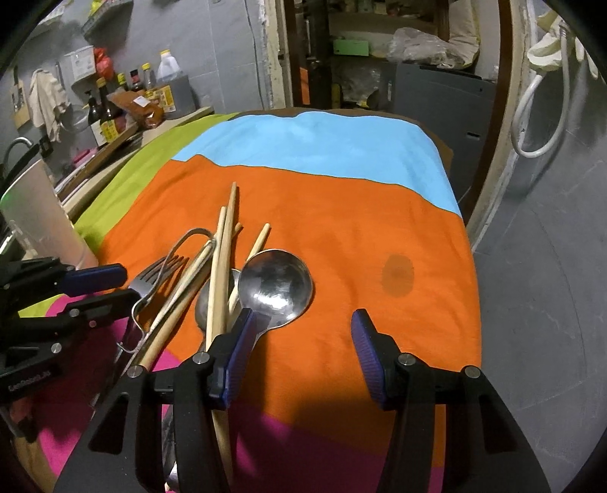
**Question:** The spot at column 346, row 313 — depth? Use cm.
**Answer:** 12.5 centimeters

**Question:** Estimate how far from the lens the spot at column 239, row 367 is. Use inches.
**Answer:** 3.3 inches

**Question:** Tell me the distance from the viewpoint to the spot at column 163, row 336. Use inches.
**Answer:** 4.7 inches

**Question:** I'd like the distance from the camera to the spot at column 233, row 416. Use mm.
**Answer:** 90 millimeters

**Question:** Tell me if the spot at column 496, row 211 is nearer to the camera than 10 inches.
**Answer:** no

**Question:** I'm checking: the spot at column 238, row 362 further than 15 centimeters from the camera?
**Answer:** no

